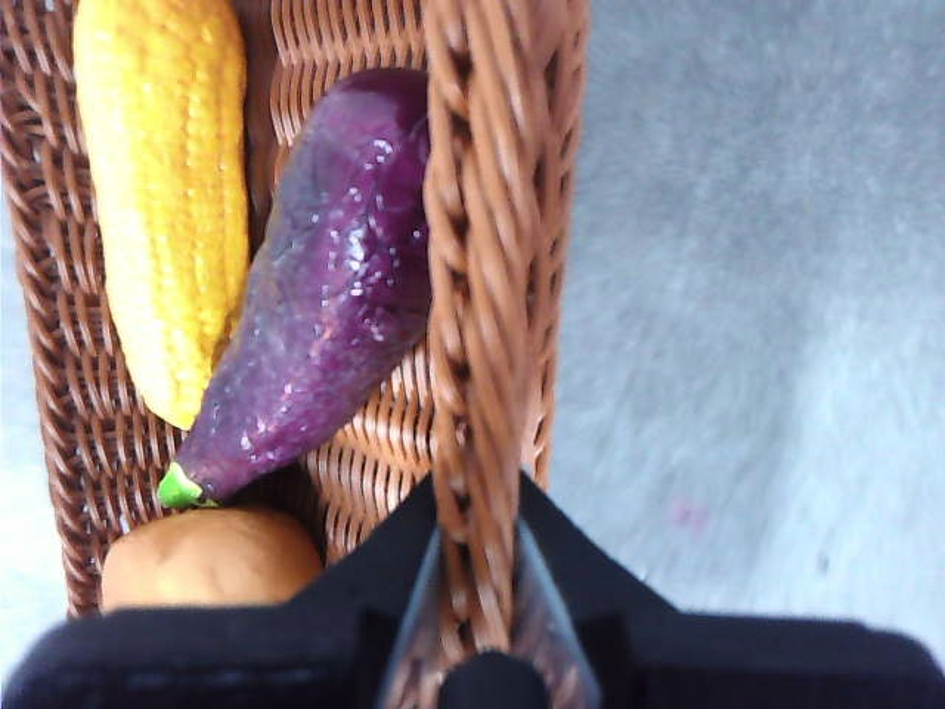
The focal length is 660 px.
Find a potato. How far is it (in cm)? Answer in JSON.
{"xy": [208, 559], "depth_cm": 19.1}
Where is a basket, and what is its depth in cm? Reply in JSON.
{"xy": [480, 296], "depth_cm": 9.7}
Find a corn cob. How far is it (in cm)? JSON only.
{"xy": [160, 194], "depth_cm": 18.1}
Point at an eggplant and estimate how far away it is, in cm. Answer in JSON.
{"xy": [318, 296], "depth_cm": 13.5}
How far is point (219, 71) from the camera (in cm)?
18.3
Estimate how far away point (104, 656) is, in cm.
5.4
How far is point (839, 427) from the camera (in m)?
0.172
